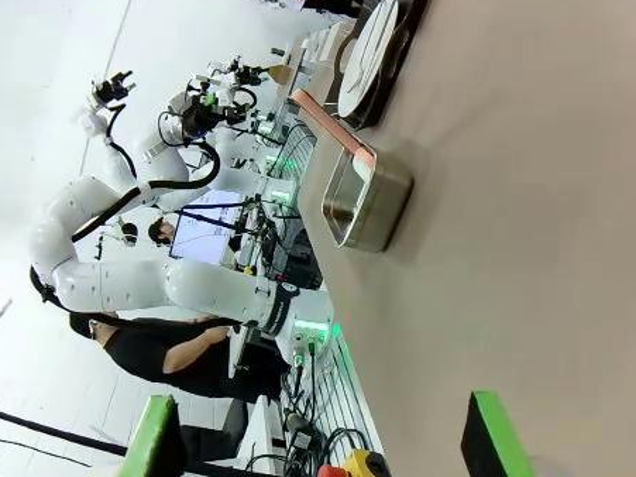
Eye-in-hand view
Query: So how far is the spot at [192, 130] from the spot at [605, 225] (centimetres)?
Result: roughly 109.6 cm
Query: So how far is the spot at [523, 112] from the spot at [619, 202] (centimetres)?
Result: roughly 16.0 cm
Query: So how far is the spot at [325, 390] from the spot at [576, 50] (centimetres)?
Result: roughly 91.8 cm
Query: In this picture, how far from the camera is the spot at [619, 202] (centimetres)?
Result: About 28.2 cm from the camera.
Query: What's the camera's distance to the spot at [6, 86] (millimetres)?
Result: 4057 mm.
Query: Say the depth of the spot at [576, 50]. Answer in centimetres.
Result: It's about 36.1 cm away.
